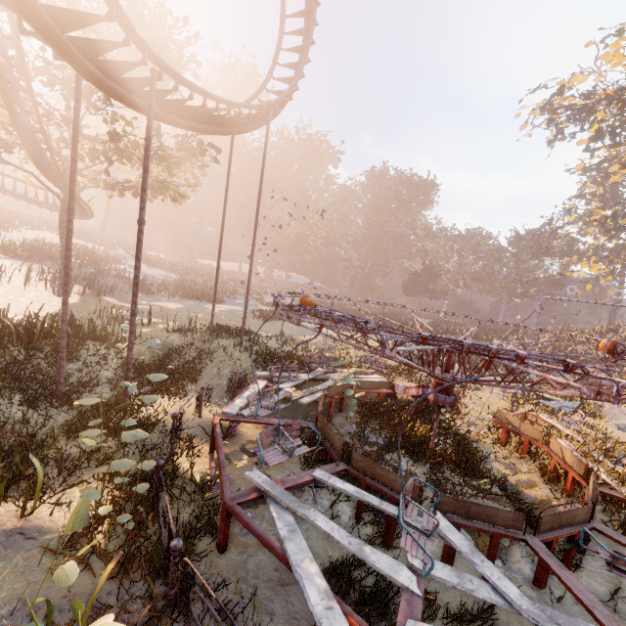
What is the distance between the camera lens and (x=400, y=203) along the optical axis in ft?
199

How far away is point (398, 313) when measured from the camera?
50.2 meters

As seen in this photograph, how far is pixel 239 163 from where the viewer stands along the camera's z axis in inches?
2400

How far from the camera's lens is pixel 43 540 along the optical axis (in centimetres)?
521

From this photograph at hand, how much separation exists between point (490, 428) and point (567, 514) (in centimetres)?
582

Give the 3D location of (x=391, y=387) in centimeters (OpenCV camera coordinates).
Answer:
(340, 323, 1352)

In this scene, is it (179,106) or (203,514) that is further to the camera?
(179,106)

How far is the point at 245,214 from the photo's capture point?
6078 cm

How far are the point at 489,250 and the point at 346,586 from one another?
209ft

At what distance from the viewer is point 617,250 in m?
43.8

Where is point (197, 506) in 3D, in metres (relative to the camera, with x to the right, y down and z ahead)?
(-2.31, 3.86, 6.25)

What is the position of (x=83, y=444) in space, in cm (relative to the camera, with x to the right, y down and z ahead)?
(-529, 303, 721)

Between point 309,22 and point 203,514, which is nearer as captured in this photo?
point 203,514

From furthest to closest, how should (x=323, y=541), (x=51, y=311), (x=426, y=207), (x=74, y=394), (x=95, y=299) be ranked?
1. (x=426, y=207)
2. (x=95, y=299)
3. (x=51, y=311)
4. (x=74, y=394)
5. (x=323, y=541)

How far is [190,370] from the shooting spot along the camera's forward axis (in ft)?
43.7

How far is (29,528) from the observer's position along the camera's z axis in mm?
5312

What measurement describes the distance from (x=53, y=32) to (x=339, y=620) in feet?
34.5

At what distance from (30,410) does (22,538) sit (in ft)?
15.9

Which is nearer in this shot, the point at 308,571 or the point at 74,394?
the point at 308,571

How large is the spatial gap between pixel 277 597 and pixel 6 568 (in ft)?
13.0

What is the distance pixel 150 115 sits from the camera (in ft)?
27.5

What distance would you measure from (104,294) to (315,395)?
20213 millimetres

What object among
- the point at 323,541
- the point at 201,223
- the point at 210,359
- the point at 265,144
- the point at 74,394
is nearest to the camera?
the point at 323,541
